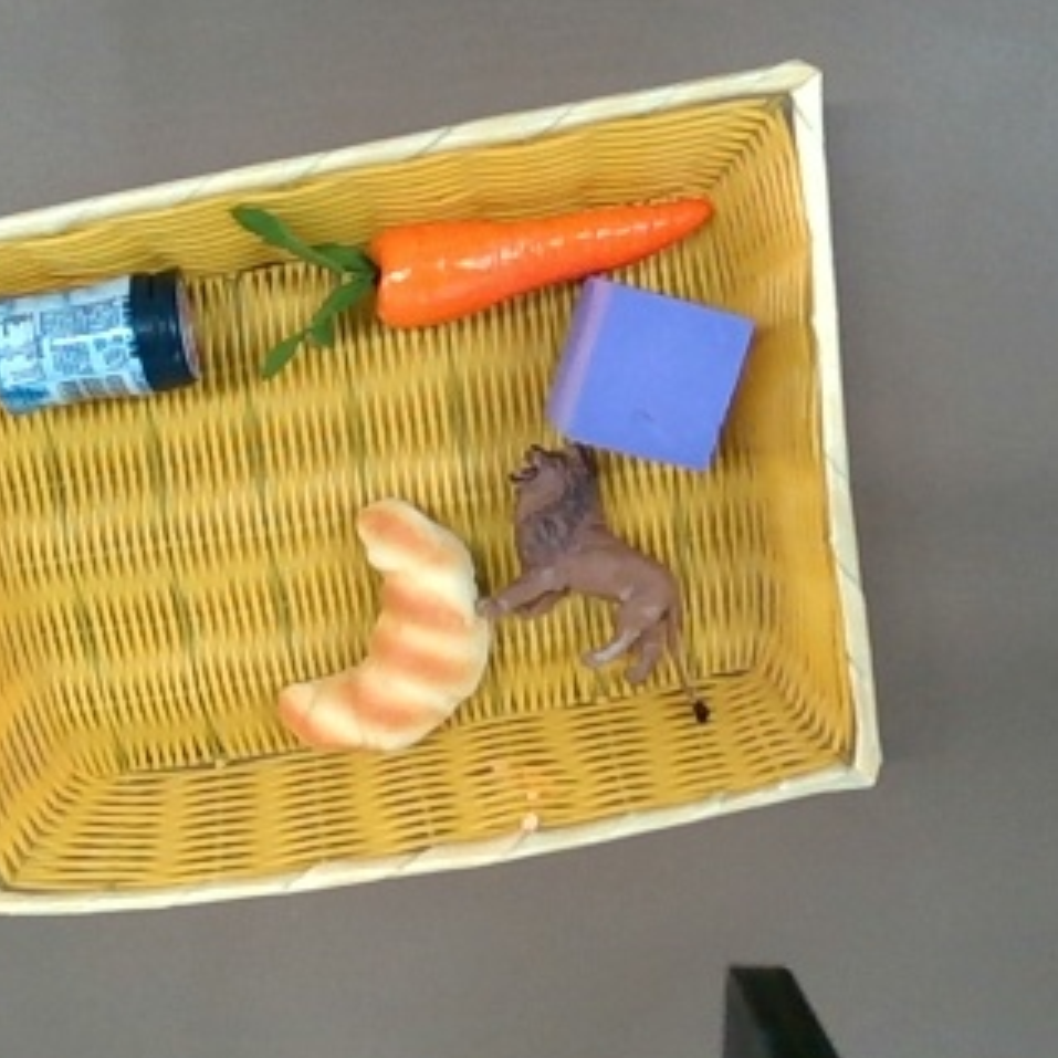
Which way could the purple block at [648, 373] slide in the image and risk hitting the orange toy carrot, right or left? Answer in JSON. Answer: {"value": "left"}
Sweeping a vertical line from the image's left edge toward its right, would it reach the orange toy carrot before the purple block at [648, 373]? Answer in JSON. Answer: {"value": "yes"}
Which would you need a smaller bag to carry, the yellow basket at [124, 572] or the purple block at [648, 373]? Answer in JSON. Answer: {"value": "the purple block"}
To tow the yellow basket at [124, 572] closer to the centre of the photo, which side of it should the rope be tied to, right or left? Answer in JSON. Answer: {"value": "right"}
